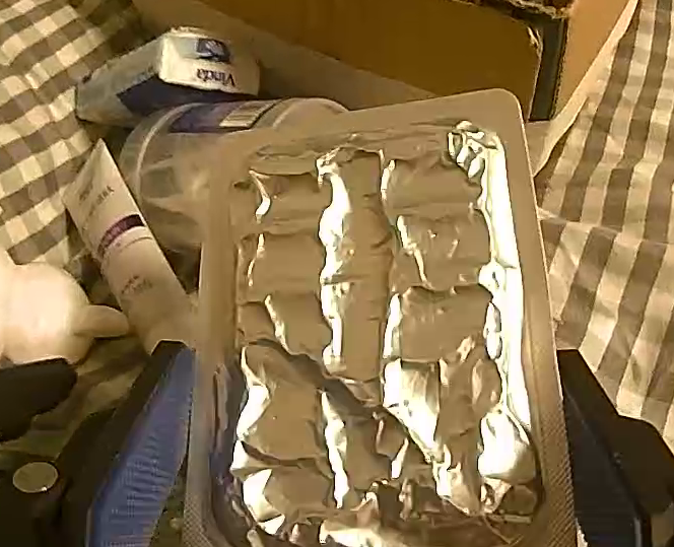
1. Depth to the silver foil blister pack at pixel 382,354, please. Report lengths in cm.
That's 10.2 cm.
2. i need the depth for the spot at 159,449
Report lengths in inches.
Its depth is about 3.6 in.
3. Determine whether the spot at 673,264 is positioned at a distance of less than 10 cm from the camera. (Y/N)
N
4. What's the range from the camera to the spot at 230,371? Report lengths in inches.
4.3 in, roughly.
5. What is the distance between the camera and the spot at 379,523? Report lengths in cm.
Approximately 9.4 cm.
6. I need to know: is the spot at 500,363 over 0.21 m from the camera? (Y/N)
N
